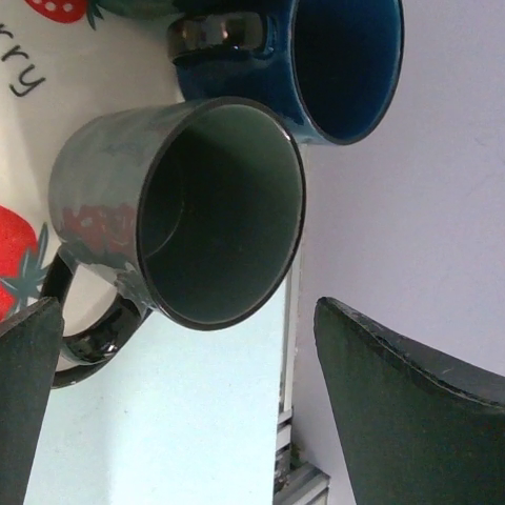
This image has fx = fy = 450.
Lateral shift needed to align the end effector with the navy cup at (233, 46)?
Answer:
Best guess: 18 mm right.
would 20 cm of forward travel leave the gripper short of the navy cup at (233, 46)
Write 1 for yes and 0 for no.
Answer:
0
